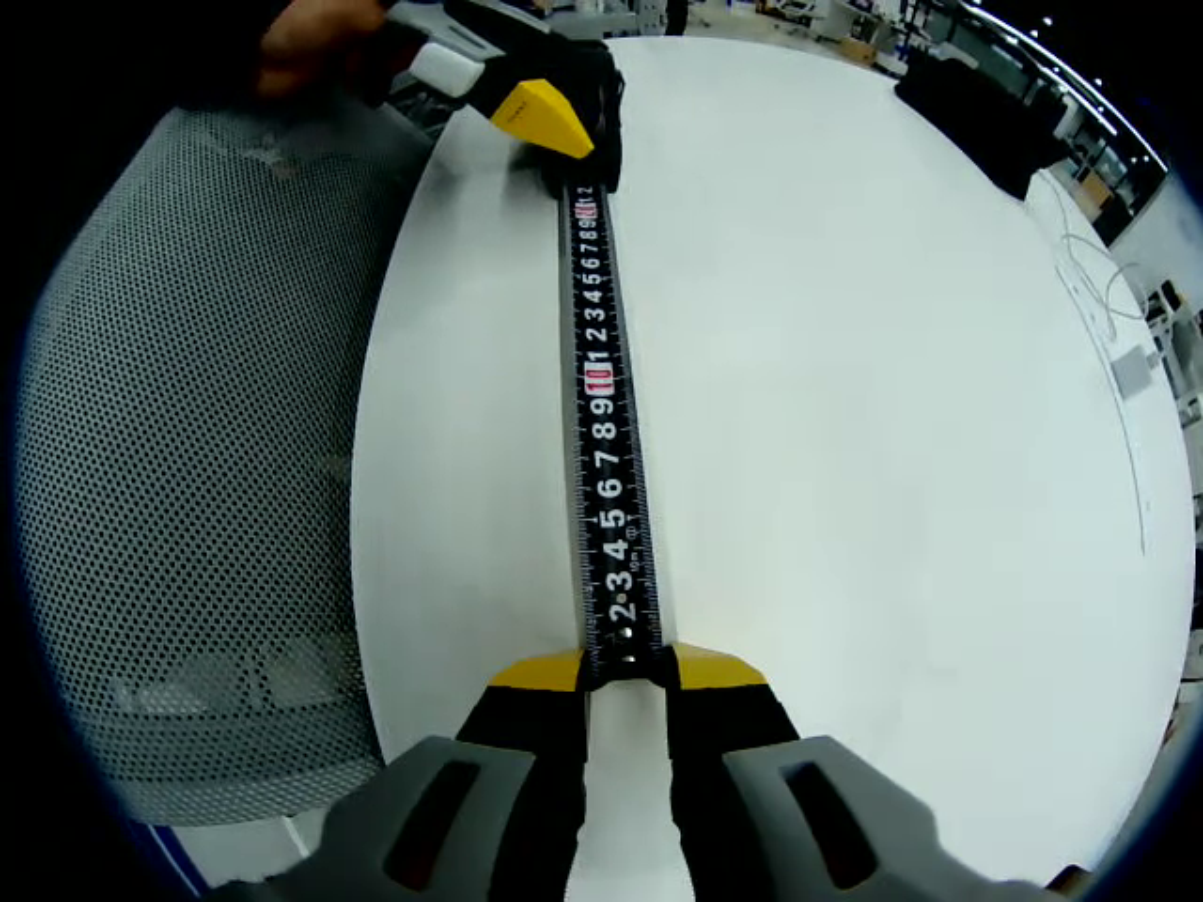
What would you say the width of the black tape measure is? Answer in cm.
2.2
